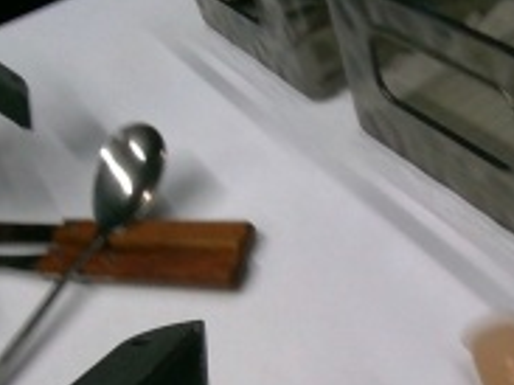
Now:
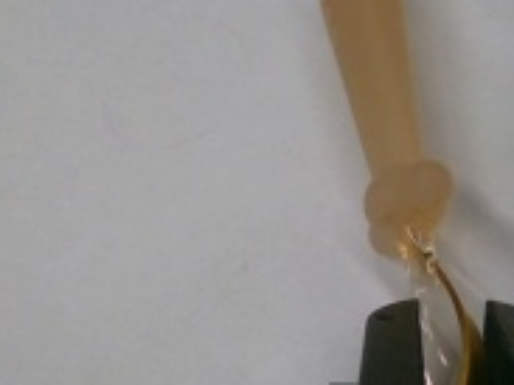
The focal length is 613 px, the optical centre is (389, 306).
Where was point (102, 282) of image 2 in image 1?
out of view
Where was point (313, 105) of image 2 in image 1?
out of view
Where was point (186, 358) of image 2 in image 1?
out of view
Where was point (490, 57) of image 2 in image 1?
out of view
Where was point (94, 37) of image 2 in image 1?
[274, 376]
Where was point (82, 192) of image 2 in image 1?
out of view
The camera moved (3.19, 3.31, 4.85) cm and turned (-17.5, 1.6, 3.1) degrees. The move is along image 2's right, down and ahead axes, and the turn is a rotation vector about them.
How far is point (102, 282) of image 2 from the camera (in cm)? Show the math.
In image 1: out of view, so can't triangulate
Depth by eye ≈ 13.3 cm
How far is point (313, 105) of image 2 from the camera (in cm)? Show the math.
In image 1: out of view, so can't triangulate
Depth by eye ≈ 13.9 cm
